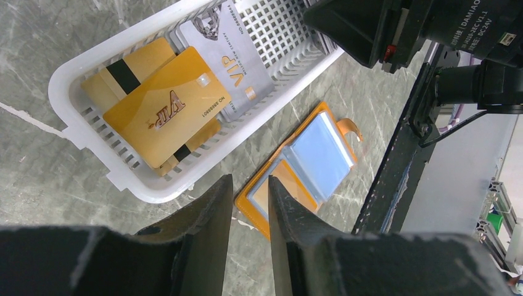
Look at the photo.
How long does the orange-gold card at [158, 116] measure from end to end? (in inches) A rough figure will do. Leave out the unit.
3
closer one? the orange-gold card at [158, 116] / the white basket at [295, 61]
orange-gold card
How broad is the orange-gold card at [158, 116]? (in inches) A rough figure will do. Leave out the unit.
2
